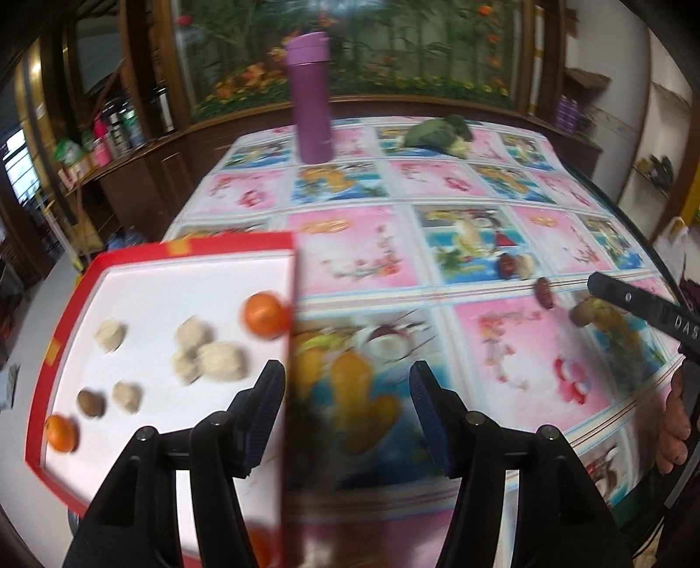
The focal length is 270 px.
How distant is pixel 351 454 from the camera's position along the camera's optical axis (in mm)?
135

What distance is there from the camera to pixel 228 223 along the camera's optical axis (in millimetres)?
289

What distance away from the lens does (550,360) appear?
159mm

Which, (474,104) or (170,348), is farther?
(474,104)

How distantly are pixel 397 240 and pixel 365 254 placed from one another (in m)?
0.037

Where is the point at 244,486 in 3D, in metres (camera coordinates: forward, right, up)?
(0.118, -0.059, -0.109)

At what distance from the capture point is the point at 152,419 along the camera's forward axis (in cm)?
13.4

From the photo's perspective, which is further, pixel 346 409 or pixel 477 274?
pixel 477 274

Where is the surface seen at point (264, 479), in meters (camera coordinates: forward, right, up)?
(0.122, -0.047, -0.104)

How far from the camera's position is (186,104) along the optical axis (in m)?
0.885

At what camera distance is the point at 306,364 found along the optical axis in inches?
6.88

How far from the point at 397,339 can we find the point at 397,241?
10.8 centimetres

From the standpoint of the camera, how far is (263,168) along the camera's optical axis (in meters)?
0.390

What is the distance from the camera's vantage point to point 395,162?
0.380m

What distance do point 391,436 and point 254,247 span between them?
188 millimetres

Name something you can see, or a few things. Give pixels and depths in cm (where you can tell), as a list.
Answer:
- brown round fruit (91,403)
- red-rimmed white tray (228,247): 22.7 cm
- tall purple flask (311,98): 30.8 cm

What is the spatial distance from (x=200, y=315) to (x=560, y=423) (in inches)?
11.08

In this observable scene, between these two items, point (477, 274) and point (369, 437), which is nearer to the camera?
point (369, 437)
